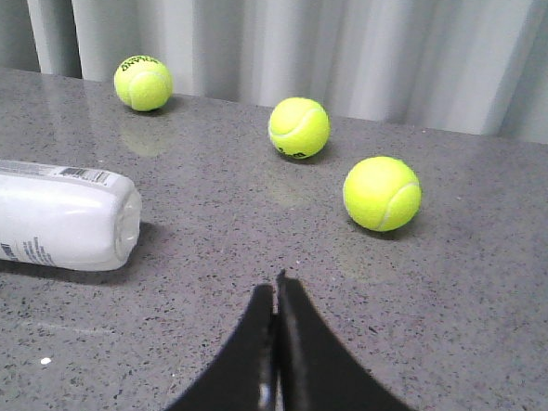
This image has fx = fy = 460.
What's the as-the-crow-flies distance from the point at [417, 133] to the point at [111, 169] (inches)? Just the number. 15.1
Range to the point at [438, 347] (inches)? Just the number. 12.6
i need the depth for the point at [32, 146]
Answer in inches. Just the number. 18.9
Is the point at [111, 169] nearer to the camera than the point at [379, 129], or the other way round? point at [111, 169]
